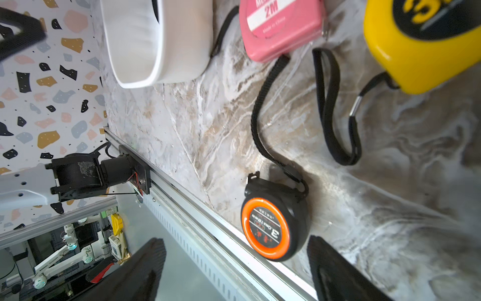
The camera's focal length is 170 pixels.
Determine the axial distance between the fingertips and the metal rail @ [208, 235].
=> around 121 mm
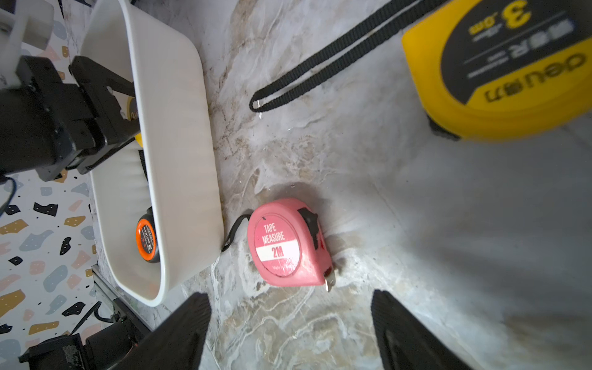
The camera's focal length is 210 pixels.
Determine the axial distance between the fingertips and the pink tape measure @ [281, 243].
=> around 48 mm
